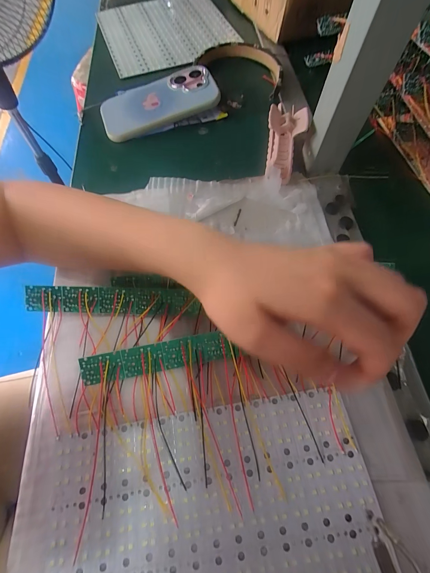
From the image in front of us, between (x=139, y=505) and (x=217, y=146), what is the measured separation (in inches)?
17.78

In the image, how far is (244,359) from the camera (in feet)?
0.758

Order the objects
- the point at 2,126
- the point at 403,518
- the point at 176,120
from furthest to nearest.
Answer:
1. the point at 2,126
2. the point at 176,120
3. the point at 403,518

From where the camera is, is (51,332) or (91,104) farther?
(91,104)

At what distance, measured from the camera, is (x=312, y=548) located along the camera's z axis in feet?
0.595

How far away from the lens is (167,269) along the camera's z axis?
0.184 meters

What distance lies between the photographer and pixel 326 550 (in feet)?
0.592

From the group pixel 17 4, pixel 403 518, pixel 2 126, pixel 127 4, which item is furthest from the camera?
pixel 2 126

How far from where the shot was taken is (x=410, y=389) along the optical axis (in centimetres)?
21.9

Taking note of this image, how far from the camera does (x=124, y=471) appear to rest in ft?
0.671

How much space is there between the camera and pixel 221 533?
187mm

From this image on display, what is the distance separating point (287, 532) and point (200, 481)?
7.0 centimetres

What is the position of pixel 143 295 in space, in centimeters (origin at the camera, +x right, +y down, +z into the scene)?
(-6.8, 0.9, 24.7)

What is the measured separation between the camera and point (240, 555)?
181mm

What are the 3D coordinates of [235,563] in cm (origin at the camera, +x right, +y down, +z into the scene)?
(1.4, 19.2, 17.9)

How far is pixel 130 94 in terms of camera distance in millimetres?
383

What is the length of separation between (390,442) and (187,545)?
172mm

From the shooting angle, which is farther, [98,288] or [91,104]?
[91,104]

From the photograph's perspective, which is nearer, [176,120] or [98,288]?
[98,288]

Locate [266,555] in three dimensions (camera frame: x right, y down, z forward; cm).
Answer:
(3.6, 18.8, 18.1)

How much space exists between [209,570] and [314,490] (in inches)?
3.58

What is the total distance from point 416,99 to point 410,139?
45 mm

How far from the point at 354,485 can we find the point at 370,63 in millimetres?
346
